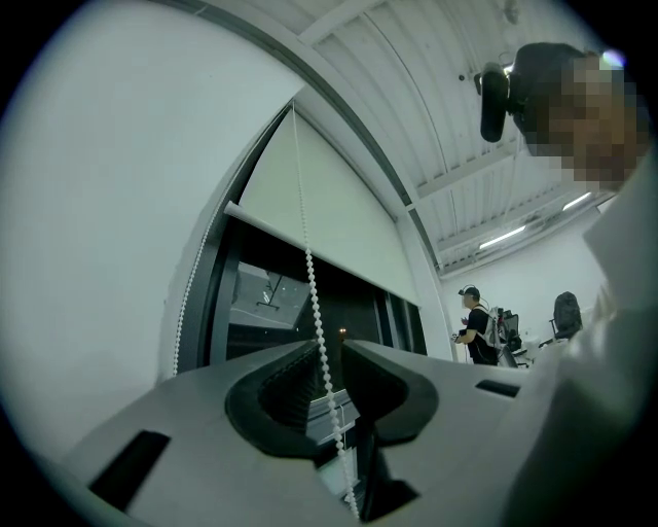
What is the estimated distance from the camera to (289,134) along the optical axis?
0.50 meters

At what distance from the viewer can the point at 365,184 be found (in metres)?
1.14

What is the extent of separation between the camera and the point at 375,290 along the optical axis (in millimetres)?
751

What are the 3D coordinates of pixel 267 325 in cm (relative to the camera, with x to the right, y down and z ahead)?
(-14.0, 14.2, 32.8)

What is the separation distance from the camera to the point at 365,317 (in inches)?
24.89

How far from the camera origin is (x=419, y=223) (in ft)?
5.90

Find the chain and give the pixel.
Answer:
(317, 310)

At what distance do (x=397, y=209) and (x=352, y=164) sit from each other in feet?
2.42

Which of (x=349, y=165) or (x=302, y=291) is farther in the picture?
(x=349, y=165)

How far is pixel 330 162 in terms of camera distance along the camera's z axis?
71.8 centimetres

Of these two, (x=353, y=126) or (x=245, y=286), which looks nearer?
(x=245, y=286)

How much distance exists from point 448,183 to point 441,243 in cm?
150.9

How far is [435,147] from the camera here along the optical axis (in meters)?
1.11

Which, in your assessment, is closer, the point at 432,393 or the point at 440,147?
the point at 432,393

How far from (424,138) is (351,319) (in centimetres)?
163.8

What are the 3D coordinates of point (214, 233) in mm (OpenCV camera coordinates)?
(-209, -57, 243)

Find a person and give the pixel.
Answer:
[475, 324]

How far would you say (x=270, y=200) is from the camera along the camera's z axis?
0.30 meters

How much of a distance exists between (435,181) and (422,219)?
0.48m
